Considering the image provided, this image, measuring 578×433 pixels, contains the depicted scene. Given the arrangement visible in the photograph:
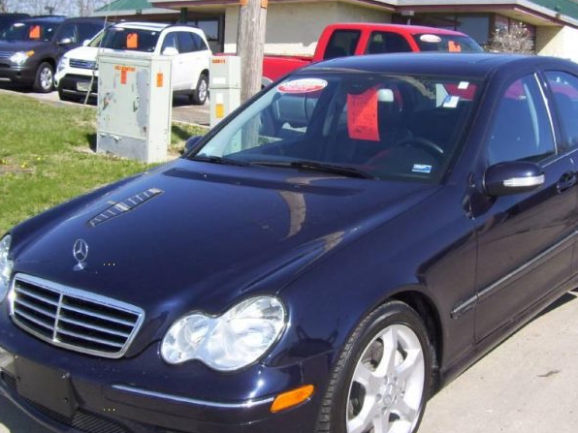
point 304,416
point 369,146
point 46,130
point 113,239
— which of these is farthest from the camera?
point 46,130

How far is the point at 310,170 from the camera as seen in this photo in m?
4.02

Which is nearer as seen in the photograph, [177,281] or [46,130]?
[177,281]

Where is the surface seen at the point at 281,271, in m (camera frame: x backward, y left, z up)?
(-2.99, 0.03, -0.21)

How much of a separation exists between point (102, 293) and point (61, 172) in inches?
208

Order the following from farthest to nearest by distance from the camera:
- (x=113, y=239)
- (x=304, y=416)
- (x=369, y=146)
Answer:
(x=369, y=146) > (x=113, y=239) > (x=304, y=416)

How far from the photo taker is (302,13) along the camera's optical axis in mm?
24173

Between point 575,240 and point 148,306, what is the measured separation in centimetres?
277

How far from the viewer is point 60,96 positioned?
15694 millimetres

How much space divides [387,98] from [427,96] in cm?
21

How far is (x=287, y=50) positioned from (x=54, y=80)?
927 centimetres

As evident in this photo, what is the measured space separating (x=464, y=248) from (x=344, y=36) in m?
9.54

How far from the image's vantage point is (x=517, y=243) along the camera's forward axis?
4000 mm

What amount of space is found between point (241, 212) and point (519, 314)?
1.63 meters

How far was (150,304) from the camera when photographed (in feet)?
9.58

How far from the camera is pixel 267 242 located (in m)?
3.21

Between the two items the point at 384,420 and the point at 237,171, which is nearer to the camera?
the point at 384,420

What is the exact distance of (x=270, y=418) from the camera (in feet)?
9.02

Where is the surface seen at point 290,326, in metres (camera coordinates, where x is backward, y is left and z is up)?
(-2.82, -0.01, -0.39)

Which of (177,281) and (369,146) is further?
(369,146)

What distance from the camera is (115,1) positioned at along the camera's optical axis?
3419 cm

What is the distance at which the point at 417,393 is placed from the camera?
134 inches

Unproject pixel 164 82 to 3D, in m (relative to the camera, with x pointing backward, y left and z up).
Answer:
(-8.97, 1.39, 1.50)
